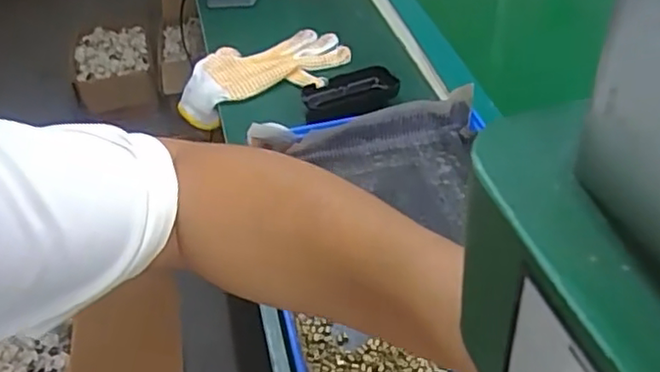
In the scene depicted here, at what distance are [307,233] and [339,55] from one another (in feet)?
1.76

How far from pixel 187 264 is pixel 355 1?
24.64 inches

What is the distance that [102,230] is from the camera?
30.8 centimetres

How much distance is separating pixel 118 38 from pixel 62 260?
1.88 meters

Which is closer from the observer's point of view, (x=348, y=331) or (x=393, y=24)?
(x=348, y=331)

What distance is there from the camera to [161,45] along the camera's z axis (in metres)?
1.96

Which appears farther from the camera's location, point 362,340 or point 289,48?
point 289,48

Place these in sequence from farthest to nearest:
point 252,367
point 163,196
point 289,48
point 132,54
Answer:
1. point 132,54
2. point 252,367
3. point 289,48
4. point 163,196

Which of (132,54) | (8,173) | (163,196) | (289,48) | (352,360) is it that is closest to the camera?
(8,173)

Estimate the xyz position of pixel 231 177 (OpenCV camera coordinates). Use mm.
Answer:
(-53, -4, 341)

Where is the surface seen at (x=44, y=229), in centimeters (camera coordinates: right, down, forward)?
(-13.1, 2.0, 28.9)

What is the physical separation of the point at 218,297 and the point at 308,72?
64.2cm

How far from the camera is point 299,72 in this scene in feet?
2.51

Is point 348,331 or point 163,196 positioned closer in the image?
point 163,196

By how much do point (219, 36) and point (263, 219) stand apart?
70.5cm

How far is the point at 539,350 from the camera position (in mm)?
90

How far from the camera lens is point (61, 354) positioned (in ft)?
4.21

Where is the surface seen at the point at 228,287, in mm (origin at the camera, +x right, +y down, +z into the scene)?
(-58, 58, 359)

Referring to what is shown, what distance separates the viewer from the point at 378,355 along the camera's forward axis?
45.9cm

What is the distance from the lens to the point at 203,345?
48.35 inches

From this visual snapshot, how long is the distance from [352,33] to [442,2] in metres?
0.68

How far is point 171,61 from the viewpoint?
1.90m

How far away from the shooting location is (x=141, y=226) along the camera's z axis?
12.69 inches
